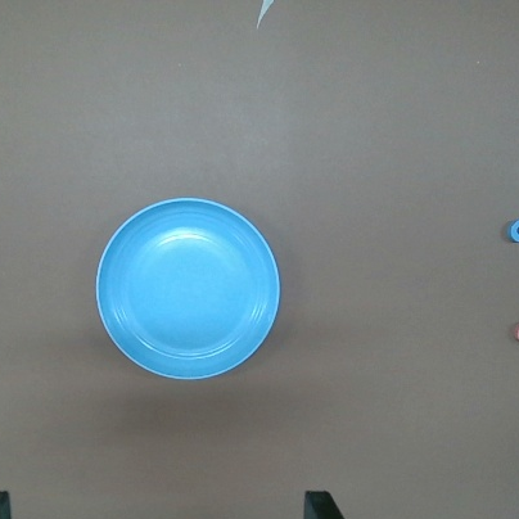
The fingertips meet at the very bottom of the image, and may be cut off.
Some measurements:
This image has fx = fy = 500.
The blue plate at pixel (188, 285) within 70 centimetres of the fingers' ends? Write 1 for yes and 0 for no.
1
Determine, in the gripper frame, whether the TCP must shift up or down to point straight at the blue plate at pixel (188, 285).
up
